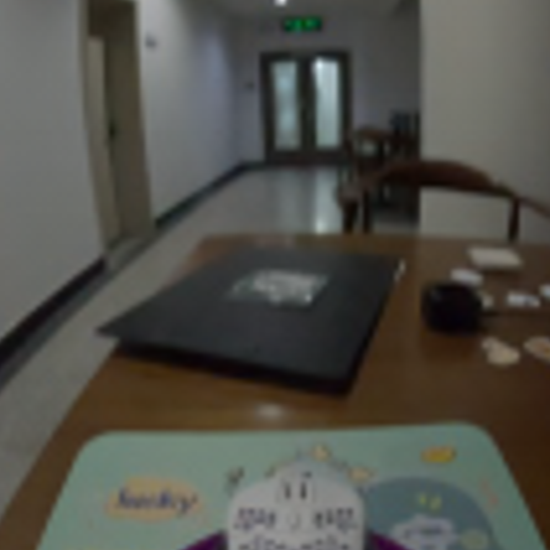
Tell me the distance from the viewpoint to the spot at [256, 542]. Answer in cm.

12.1 cm

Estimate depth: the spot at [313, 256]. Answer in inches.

22.8 in

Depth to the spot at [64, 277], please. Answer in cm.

241.5 cm

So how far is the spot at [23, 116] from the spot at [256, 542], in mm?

2401 mm

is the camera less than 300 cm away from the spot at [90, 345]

yes

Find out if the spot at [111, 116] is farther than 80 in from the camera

yes

